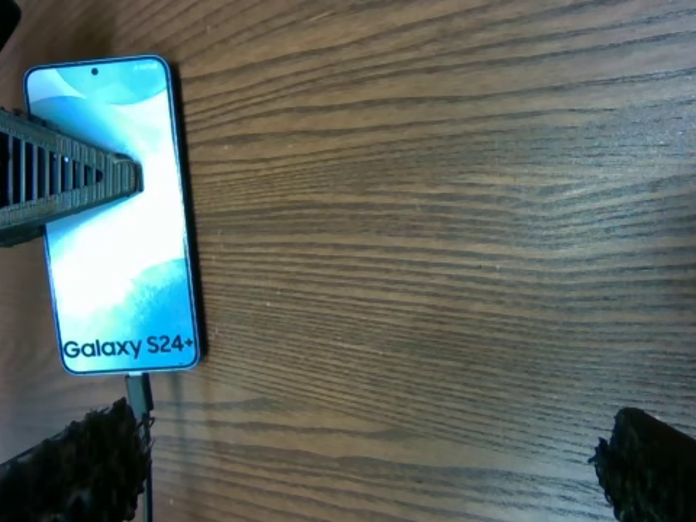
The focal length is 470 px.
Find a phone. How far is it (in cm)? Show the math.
Pixel: (119, 247)
Endpoints: (95, 61), (136, 372)
Span in the image = √((136 - 95)² + (372 - 61)²) = 314 px
Real span ≈ 16.0 cm
Depth = focal length · real span / span in the image = 470 · 16.0 / 314 = 23.9 cm
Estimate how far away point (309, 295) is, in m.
0.205
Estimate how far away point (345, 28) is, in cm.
17.7
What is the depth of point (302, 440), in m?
0.219
